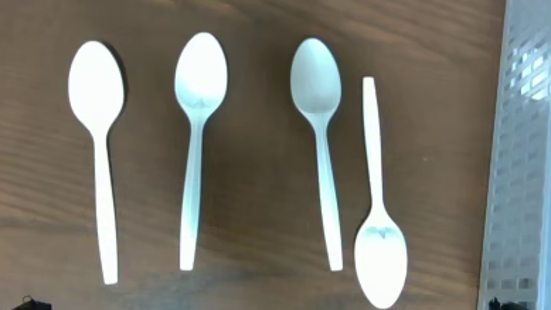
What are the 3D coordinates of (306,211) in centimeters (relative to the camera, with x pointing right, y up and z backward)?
(2.2, -4.0, -32.4)

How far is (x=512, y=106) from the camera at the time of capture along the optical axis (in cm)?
33.5

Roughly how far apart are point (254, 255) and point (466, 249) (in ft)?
0.50

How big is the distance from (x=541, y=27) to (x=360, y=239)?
19.0cm

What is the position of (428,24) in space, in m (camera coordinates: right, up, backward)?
(0.124, 0.105, -0.376)

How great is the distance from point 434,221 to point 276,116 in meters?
0.14

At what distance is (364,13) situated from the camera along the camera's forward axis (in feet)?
1.22

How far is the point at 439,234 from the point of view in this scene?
1.082 ft

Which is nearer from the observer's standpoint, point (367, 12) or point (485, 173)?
point (485, 173)

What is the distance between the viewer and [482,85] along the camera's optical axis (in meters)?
0.37

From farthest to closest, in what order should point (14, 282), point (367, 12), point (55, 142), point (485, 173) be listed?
1. point (367, 12)
2. point (485, 173)
3. point (55, 142)
4. point (14, 282)

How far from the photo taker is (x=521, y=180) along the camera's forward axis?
11.67 inches

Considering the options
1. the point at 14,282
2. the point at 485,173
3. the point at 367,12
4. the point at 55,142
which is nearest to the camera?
the point at 14,282

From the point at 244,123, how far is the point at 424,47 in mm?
158

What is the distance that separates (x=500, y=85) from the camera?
1.196 feet

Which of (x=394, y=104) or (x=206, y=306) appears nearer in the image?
(x=206, y=306)

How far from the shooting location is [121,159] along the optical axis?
0.32m

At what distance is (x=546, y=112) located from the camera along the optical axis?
11.08 inches

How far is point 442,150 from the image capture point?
0.35 metres

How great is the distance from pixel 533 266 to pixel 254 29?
248mm

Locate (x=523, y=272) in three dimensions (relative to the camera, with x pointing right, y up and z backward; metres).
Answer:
(0.144, -0.068, -0.267)

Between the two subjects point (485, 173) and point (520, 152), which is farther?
point (485, 173)

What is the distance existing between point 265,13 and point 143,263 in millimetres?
209
